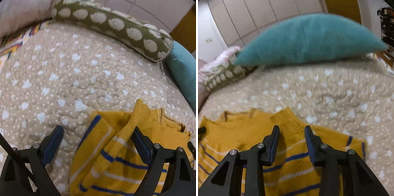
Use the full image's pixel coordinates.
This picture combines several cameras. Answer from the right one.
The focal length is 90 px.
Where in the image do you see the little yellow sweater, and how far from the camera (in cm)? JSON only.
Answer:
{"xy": [296, 152], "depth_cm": 9.7}

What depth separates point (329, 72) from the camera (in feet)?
0.570

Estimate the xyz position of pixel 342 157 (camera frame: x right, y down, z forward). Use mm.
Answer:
(41, 50, 60)

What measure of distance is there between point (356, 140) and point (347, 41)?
0.643ft

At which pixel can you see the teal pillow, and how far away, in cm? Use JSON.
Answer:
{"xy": [308, 39], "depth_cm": 18.2}

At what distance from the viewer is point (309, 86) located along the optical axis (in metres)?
0.180

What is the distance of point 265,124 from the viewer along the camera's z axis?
0.137 m

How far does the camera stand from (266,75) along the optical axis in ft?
0.864

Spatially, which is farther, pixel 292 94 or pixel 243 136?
pixel 292 94

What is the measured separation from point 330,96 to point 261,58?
0.198 m

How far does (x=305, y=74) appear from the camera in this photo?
0.194 meters

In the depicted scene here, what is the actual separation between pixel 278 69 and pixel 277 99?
0.106m

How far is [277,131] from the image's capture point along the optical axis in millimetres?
102

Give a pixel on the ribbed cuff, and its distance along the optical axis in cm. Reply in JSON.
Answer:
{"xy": [287, 120], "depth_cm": 13.5}

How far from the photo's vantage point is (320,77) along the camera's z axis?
0.577 feet

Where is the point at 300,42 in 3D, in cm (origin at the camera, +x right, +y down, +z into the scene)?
(1.2, -13.2, 18.9)

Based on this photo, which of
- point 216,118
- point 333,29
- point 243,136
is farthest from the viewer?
point 216,118

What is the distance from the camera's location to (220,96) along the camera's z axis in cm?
31.6

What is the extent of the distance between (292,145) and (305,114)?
6.2 centimetres

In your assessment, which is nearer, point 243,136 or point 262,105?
point 243,136
